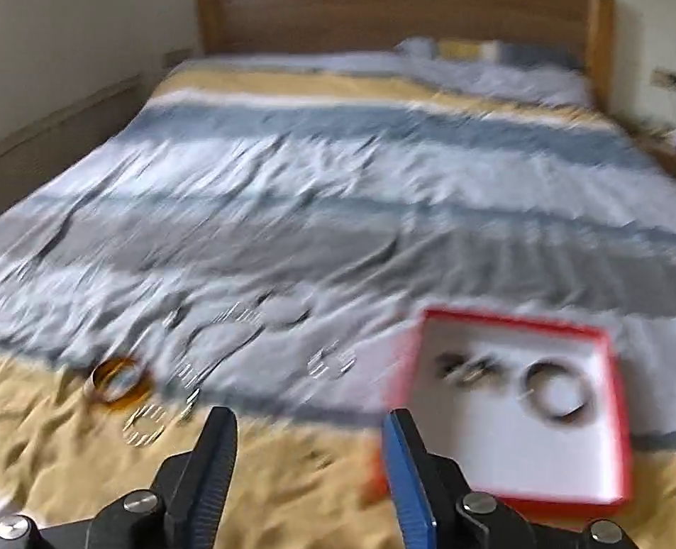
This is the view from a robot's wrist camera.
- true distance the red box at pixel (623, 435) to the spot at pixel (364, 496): 235mm
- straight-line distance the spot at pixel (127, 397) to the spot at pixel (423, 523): 420mm
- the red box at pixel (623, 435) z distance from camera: 305mm
